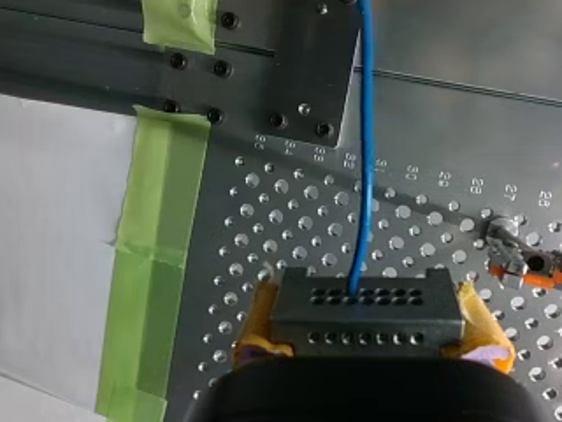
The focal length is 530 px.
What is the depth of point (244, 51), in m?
0.34
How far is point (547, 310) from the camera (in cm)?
32.6
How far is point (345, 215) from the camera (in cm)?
33.5
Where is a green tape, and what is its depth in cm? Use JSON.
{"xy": [171, 138], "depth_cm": 34.7}
